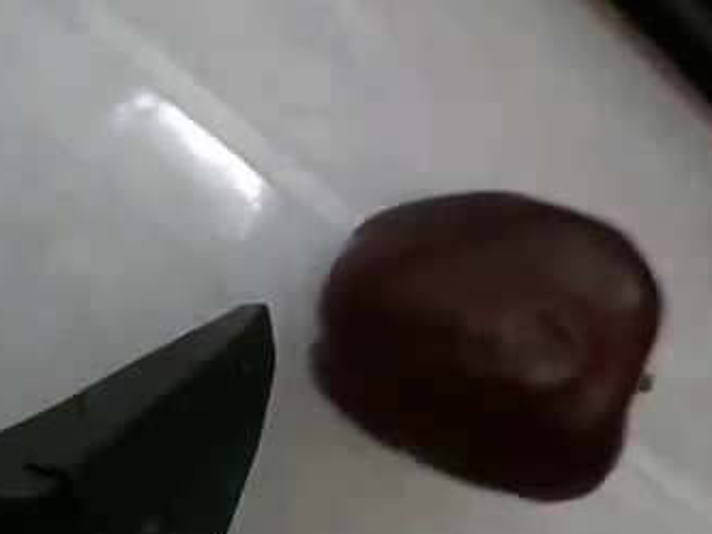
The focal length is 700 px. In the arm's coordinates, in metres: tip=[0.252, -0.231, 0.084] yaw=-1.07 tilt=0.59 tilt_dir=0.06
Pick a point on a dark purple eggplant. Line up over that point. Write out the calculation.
Dark purple eggplant: pixel (492, 301)
Spot straight below the gripper: (423, 335)
Gap right in the picture ~ 0.015 m
Gap up in the picture ~ 0.007 m
Picture right, in the arm's axes = (cos(yaw), sin(yaw)) = (cos(-1.07), sin(-1.07)) = (0.480, -0.877)
Picture up, in the arm's axes = (-sin(yaw), cos(yaw)) = (0.877, 0.480)
Move = gap right * picture right + gap up * picture up = 0.015 * (0.480, -0.877) + 0.007 * (0.877, 0.480) = (0.013, -0.010) m
Target = tip + move = (0.252, -0.231) + (0.013, -0.010) = (0.265, -0.241) m
Length of the move = sqrt(0.013**2 + (-0.010)**2) = 0.016 m
Lined up to begin with (within 0.02 m)? 0.016 < 0.02, so yes
